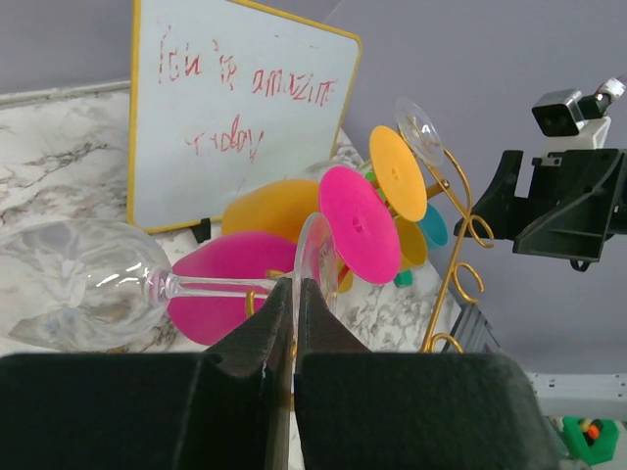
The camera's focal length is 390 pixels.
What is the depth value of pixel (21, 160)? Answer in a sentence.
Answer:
Measured from the camera, pixel (21, 160) is 44.1 centimetres away.
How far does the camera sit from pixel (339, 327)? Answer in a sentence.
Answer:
From the lens, pixel (339, 327) is about 9.5 centimetres away.
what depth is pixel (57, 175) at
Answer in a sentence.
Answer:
Pixel (57, 175) appears at a camera distance of 46.0 centimetres.
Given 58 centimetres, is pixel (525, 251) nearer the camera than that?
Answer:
yes
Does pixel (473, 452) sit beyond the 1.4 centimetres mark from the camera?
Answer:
yes
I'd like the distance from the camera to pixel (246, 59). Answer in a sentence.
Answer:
Pixel (246, 59) sits 46.0 centimetres from the camera.
